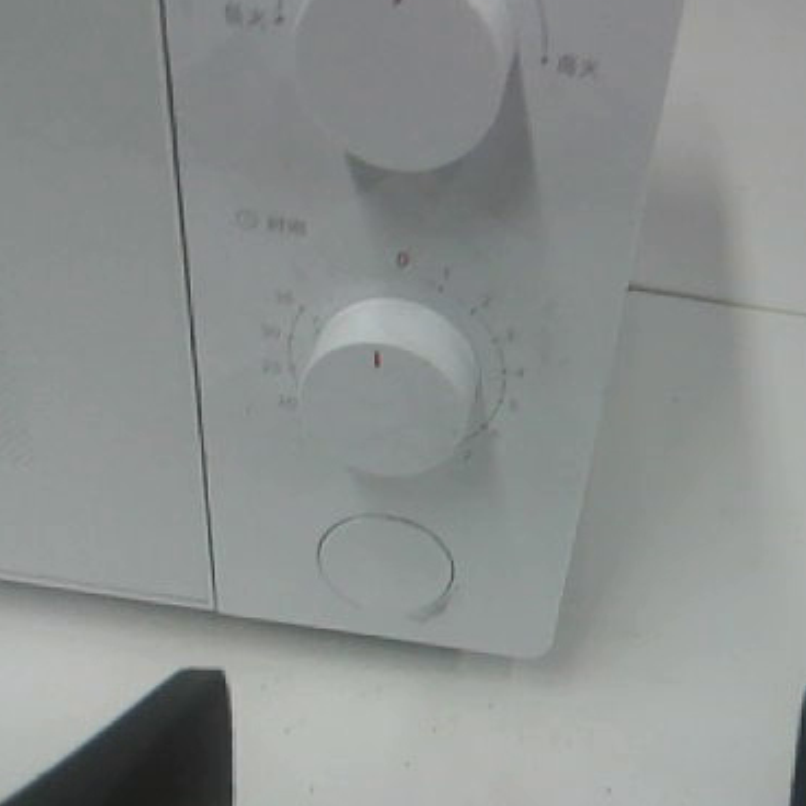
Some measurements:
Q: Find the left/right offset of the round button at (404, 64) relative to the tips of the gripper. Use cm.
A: 1.9 cm left
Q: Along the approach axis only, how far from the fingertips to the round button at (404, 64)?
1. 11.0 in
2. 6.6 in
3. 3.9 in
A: 3
